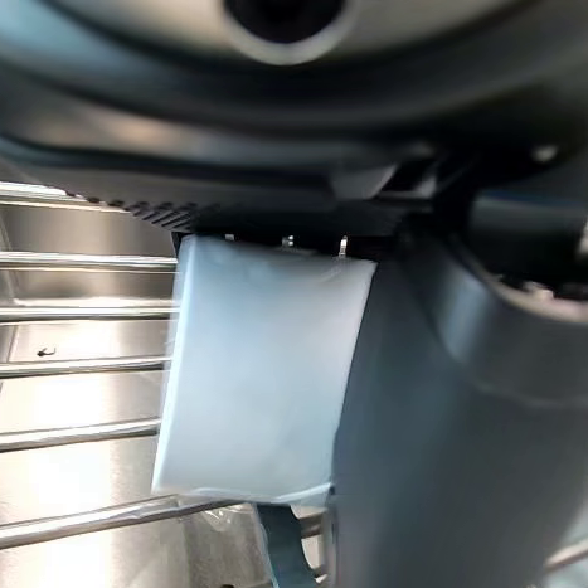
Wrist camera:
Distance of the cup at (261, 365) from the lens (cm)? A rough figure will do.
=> The depth is 7 centimetres.
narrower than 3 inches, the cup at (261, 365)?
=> yes
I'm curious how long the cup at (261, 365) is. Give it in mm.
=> About 53 millimetres, I think.
